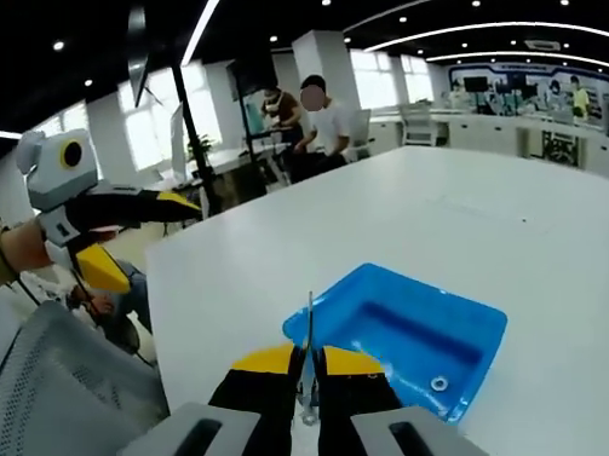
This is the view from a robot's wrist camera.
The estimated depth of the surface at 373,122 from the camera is 3.040m.
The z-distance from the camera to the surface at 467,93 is 3.782m.
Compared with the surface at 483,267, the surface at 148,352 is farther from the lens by 0.839m.
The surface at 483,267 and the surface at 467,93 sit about 5.333m from each other.
